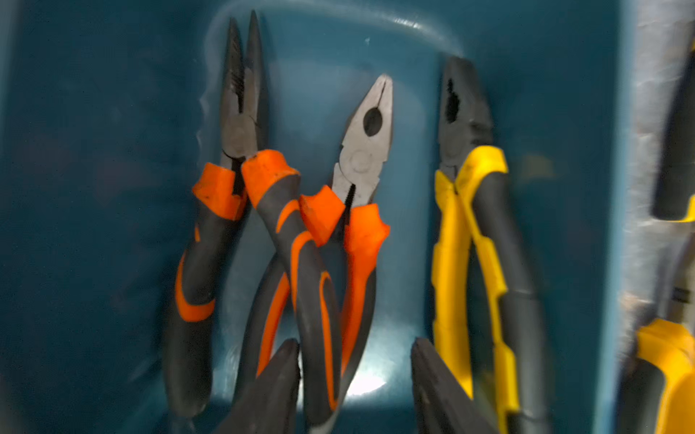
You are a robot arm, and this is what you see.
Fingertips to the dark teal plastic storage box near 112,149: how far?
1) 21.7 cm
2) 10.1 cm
2
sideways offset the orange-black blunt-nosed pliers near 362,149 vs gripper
Right: 0.6 cm
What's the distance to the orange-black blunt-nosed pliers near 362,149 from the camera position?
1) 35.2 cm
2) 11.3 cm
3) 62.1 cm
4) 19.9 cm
2
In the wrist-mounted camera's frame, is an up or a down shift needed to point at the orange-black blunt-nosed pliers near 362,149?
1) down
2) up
2
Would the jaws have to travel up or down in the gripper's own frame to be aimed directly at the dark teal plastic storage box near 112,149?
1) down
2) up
2
